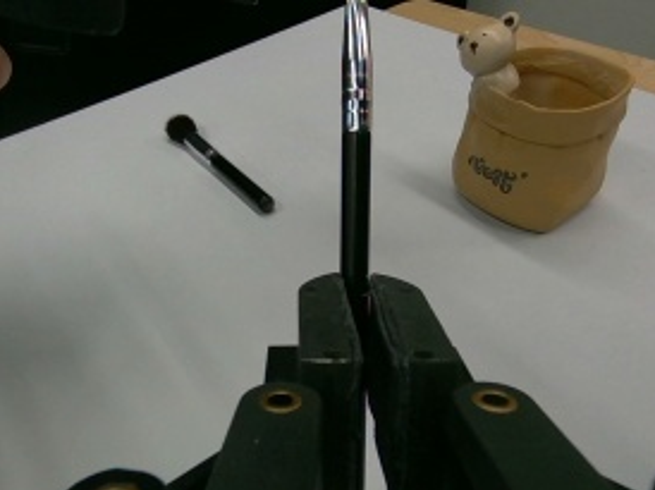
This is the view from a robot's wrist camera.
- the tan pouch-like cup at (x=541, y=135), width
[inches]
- Roughly 3.0 inches.
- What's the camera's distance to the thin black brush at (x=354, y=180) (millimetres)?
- About 88 millimetres from the camera.
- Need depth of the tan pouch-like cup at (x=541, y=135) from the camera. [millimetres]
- 257 millimetres from the camera.
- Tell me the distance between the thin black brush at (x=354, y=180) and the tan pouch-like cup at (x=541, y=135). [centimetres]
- roughly 20.8 centimetres
